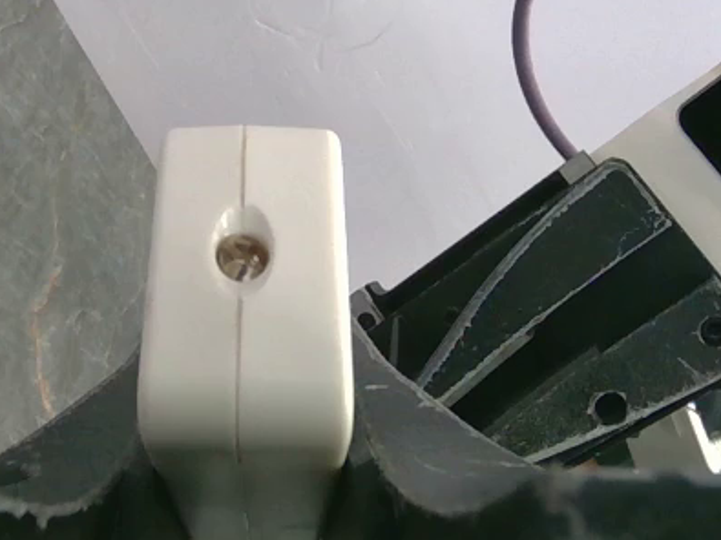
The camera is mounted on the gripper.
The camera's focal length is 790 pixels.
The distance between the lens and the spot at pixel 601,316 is 8.4 inches.
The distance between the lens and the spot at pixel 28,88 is 23.1 inches.
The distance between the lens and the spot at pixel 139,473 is 3.1 inches.
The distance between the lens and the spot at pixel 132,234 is 26.4 inches.
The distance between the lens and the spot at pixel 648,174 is 8.9 inches.
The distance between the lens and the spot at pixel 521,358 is 8.3 inches.
